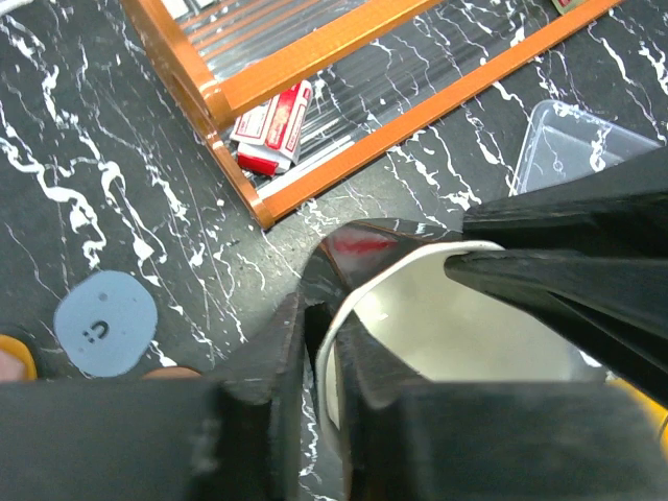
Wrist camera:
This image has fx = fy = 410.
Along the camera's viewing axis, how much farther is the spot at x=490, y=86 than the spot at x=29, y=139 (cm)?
6.7 cm.
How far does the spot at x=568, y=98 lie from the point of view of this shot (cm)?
43.8 cm.
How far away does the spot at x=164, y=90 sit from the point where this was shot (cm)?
38.0 cm.
